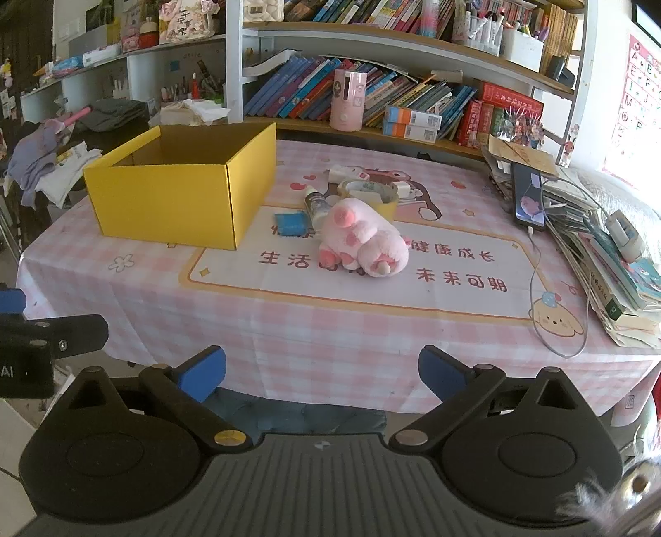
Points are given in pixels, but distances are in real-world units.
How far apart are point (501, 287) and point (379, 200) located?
0.225m

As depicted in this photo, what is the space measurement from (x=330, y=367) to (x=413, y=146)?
656 millimetres

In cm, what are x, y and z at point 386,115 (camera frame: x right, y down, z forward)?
(17.4, -42.6, 73.0)

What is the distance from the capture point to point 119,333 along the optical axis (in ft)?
1.320

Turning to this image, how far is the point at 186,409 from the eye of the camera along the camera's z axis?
0.065 m

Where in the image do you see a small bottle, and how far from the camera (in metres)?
(316, 207), 0.426 metres

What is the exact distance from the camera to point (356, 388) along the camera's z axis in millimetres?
378

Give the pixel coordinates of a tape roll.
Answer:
[370,194]

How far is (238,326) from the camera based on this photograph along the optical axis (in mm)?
327

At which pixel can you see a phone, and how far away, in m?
(528, 198), 0.511 m

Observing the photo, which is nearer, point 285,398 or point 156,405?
point 156,405

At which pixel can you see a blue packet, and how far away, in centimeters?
(291, 224), 42.6 centimeters

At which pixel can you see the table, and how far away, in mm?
(331, 331), 312 mm

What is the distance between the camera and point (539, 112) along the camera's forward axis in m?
0.657

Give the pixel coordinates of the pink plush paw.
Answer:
(362,242)

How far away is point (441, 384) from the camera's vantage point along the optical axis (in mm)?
108

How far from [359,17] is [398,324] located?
0.783 m

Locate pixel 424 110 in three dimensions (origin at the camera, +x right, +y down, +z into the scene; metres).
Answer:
(0.289, -0.459, 0.733)

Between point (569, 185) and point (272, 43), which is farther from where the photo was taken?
point (272, 43)

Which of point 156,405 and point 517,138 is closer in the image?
point 156,405

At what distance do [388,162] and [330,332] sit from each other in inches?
20.45

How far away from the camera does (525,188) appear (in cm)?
51.9

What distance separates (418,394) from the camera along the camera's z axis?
1.221ft
